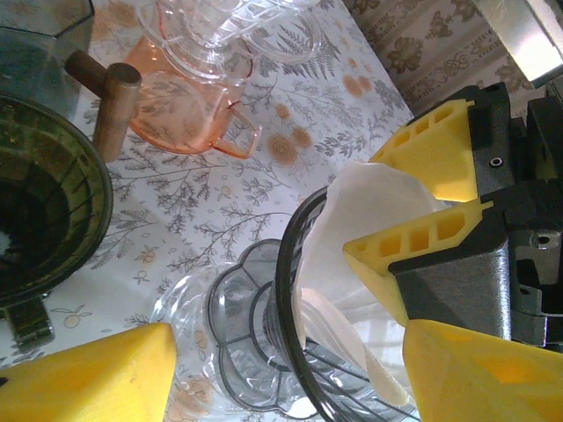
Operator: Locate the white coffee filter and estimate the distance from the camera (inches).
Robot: (352, 229), 6.1 in
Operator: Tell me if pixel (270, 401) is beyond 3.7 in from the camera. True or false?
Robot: True
